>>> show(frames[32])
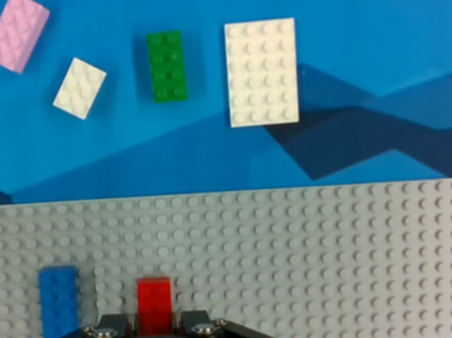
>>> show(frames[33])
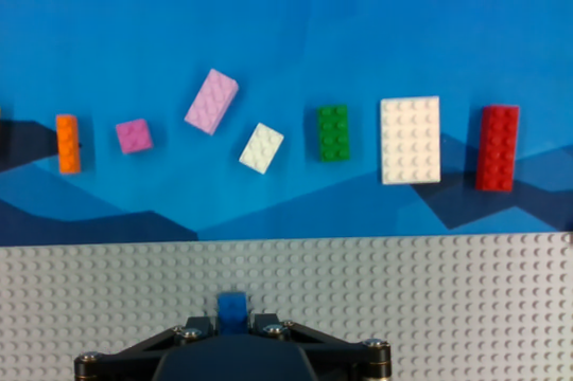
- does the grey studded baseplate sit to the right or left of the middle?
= right
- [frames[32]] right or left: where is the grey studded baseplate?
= right
